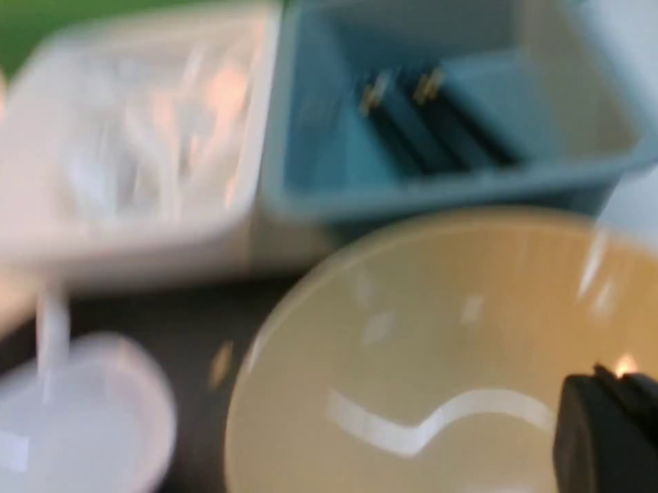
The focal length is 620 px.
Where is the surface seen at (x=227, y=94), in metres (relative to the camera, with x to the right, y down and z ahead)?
(-0.079, -0.119, 0.497)

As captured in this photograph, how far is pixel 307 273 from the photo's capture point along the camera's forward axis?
0.42 meters

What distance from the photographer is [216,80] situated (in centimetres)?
51.3

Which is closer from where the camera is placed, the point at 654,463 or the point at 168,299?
the point at 654,463

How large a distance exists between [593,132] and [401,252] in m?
0.17

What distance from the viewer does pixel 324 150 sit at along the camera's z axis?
0.46m

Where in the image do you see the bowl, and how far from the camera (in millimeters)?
(474, 356), 331 millimeters

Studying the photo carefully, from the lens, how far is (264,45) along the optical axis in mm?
501

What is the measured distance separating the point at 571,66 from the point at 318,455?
0.32 metres

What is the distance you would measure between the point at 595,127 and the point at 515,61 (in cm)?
17.7

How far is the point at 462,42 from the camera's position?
0.54 metres

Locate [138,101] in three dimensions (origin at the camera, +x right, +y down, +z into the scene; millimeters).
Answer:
(-160, -122, 543)

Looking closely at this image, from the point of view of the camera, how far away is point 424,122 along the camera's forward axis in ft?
1.62

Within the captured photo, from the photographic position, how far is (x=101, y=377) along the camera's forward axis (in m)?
0.40

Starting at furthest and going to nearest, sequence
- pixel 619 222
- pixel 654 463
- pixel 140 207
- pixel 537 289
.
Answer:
pixel 140 207 → pixel 619 222 → pixel 537 289 → pixel 654 463

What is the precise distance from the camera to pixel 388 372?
12.87 inches

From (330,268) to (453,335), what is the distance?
0.08 m

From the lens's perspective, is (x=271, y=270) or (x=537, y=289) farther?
(x=271, y=270)
